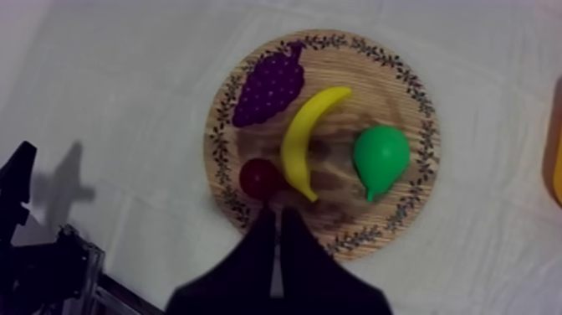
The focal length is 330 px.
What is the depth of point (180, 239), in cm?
42.3
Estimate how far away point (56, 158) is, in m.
0.465
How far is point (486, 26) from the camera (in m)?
0.407
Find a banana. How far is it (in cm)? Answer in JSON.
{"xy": [330, 95], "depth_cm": 38.9}
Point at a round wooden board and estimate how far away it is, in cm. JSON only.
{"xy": [354, 225], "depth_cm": 39.1}
